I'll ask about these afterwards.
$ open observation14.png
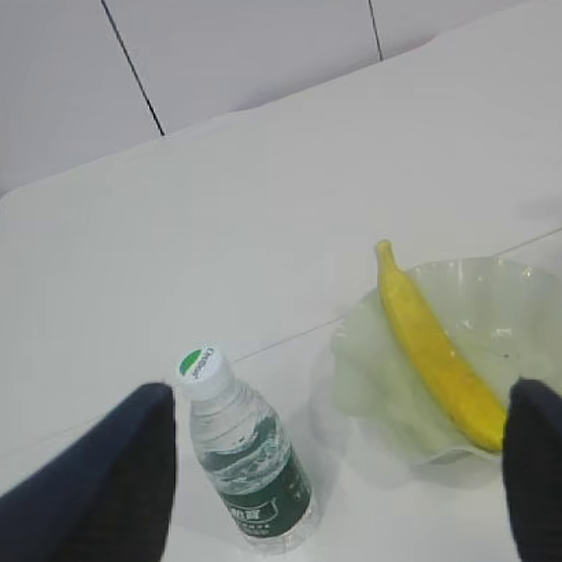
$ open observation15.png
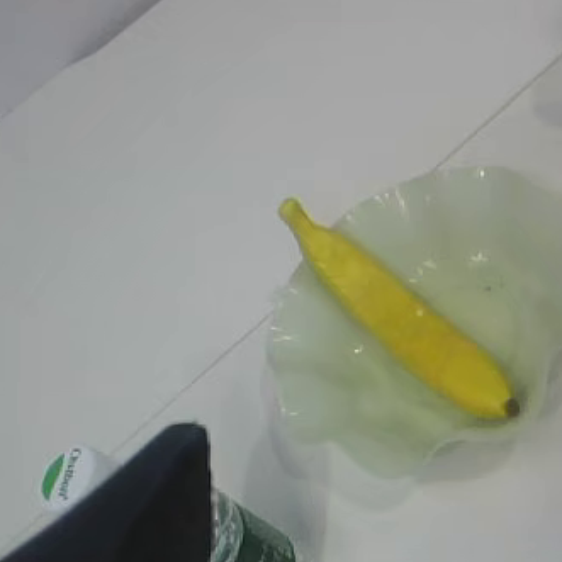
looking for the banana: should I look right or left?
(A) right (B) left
(A) right
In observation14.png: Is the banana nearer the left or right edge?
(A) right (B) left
(A) right
